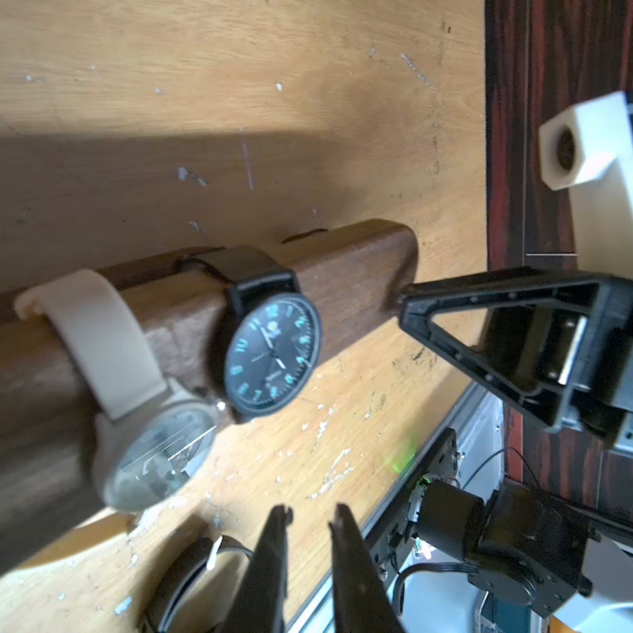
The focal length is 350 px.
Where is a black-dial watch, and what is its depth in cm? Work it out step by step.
Position in the image: (271, 328)
Edges: (217, 339), (313, 306)
Apparent size = √((313 − 217)² + (339 − 306)²) = 102 px
Real size ≈ 3.2 cm
Depth = focal length × real size / apparent size = 350 × 3.2 / 102 = 11.0 cm
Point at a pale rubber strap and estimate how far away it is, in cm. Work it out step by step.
Position in the image: (82, 304)
Edges: (48, 282), (150, 397)
Apparent size = √((150 − 48)² + (397 − 282)²) = 154 px
Real size ≈ 3.4 cm
Depth = focal length × real size / apparent size = 350 × 3.4 / 154 = 7.7 cm
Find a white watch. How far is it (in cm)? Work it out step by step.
Position in the image: (155, 423)
Edges: (76, 272), (175, 491)
Apparent size = √((175 − 76)² + (491 − 272)²) = 240 px
Real size ≈ 5.9 cm
Depth = focal length × real size / apparent size = 350 × 5.9 / 240 = 8.6 cm
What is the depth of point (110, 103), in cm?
15.1
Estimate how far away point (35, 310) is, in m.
0.082
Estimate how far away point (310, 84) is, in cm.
23.3
